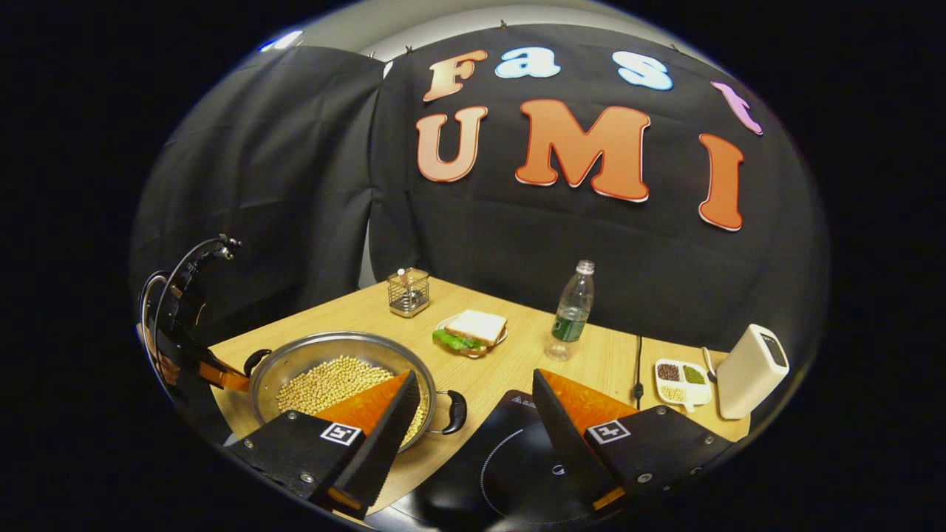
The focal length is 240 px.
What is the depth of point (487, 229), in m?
0.731
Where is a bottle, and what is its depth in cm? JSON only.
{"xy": [576, 300], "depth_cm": 37.0}
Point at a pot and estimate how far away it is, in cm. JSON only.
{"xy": [313, 349], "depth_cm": 32.7}
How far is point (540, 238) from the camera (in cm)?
64.3
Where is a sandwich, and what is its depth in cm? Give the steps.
Position in the image: (471, 333)
Opposite edges: (444, 326), (499, 337)
Apparent size = sqrt((499 - 444)^2 + (337 - 326)^2) = 56 px
Physical size ≈ 11.3 cm
Distance = focal length * physical size / apparent size = 240 * 11.3 / 56 = 48.4 cm
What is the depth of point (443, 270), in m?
0.907
